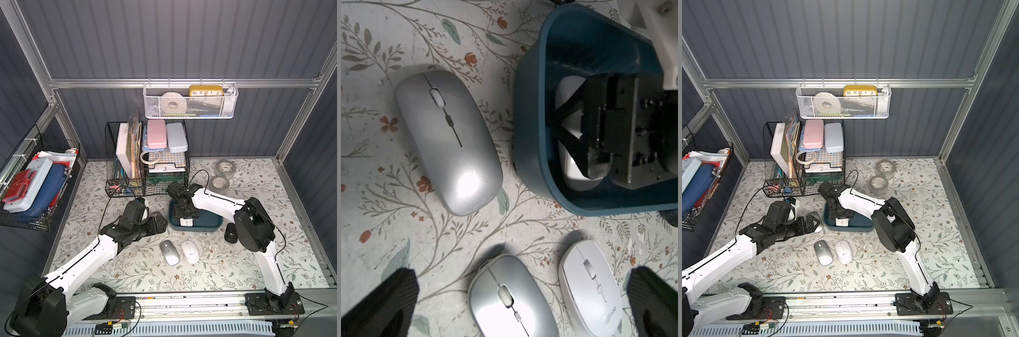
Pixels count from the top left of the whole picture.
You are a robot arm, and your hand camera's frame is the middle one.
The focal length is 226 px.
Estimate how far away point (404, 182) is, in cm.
17.2
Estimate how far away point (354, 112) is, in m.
0.159
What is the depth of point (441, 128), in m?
0.165
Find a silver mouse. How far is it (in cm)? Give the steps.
Pixel: (449, 141)
Opposite edges: (417, 156), (485, 123)
Size in pixels = sqrt((485 - 417)^2 + (156 - 123)^2) = 76 px
True size: about 5.6 cm
Depth = focal length * true size / size in pixels = 226 * 5.6 / 76 = 16.7 cm
